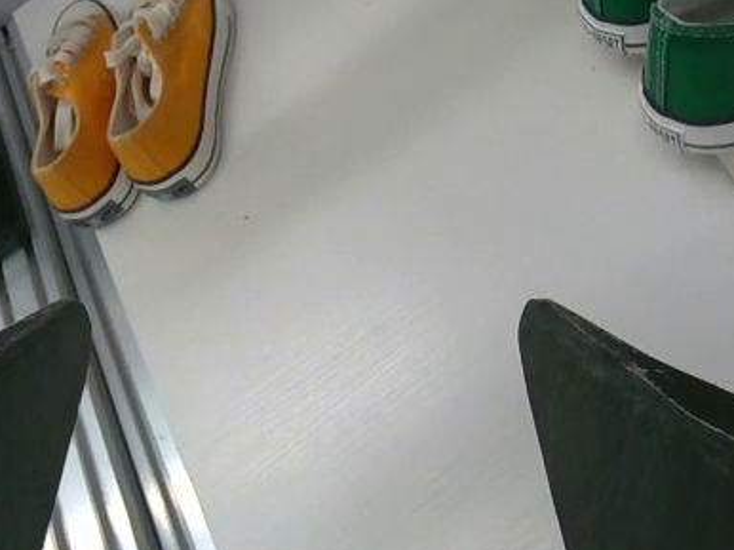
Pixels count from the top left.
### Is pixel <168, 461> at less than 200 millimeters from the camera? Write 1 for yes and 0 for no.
0

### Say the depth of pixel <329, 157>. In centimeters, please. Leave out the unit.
50

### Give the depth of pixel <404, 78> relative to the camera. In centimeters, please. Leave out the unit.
51

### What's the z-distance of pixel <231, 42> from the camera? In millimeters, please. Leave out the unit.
602

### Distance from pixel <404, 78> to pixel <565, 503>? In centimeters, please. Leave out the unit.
42

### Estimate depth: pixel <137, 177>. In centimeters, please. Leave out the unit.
51

